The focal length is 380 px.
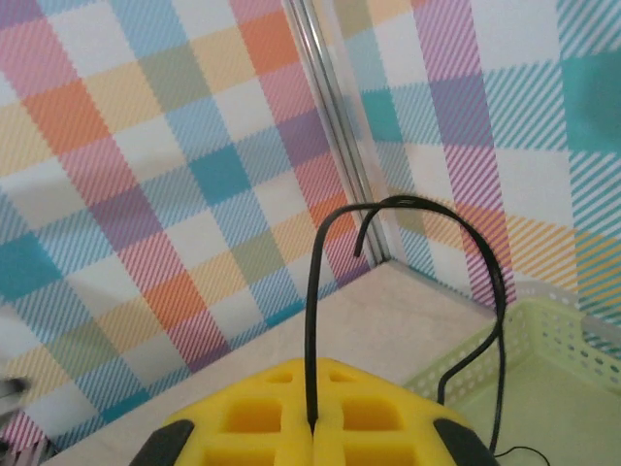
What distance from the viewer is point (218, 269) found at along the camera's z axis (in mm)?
722

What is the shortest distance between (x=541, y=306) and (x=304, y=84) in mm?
524

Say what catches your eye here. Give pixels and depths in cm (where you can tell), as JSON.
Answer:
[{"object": "black cable", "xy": [315, 282]}, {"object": "green basket", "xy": [568, 340], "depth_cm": 42.1}]

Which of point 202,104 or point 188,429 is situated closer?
point 188,429

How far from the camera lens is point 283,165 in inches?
28.51

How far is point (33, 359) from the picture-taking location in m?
0.63

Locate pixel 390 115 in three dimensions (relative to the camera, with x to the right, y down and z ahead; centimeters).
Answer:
(13.3, -18.8, 60.0)

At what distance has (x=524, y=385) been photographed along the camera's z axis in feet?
1.44

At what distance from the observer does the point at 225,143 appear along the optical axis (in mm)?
671

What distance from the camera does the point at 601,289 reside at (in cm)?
40.7

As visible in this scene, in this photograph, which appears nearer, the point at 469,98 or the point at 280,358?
the point at 469,98

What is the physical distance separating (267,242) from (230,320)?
6.84 inches

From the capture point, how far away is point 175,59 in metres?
0.61

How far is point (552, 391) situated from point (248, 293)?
0.52 meters

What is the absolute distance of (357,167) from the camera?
2.494 feet

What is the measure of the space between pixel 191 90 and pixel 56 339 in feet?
1.56

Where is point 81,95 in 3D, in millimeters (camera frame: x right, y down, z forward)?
(-337, -209, 569)

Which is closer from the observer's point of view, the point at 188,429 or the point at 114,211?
the point at 188,429
